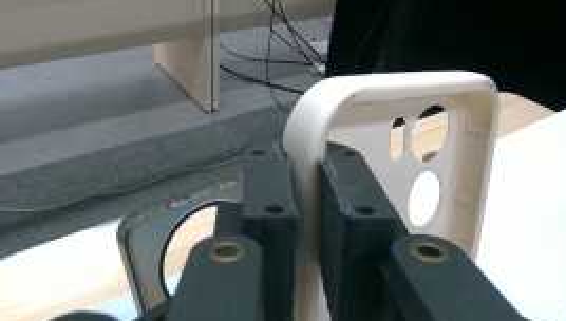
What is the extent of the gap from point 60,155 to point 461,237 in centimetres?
161.1

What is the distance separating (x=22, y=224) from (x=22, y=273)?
1.074m

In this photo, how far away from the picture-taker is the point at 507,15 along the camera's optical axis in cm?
123.0

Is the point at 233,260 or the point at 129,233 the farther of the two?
the point at 129,233

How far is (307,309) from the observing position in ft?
0.390

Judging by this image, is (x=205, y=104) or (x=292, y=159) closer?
(x=292, y=159)

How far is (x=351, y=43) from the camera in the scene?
1.591 m

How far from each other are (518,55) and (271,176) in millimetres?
1337

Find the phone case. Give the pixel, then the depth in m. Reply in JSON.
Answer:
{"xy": [389, 170], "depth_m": 0.159}

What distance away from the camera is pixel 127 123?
174.6 cm

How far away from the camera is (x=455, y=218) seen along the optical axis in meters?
0.183

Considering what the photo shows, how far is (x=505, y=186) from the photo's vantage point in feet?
1.564

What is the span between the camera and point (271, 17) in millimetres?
1738

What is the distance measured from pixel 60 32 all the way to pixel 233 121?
697 mm

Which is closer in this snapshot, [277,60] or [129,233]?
[129,233]

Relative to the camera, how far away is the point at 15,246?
1.225m

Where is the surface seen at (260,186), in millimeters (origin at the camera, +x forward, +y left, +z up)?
(90, 4, -5)

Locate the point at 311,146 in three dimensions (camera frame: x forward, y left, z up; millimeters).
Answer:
(110, -7, 3)
